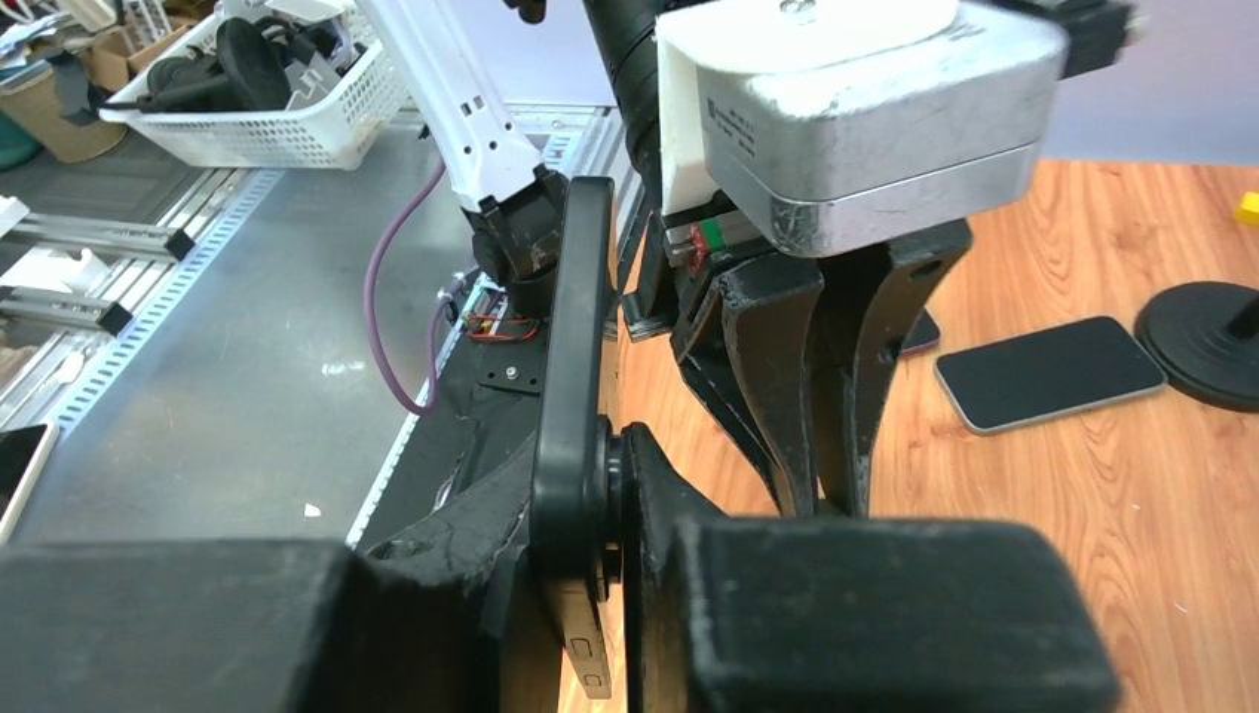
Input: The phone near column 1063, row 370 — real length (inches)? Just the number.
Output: 5.9
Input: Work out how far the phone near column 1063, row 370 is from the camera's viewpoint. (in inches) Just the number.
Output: 18.8
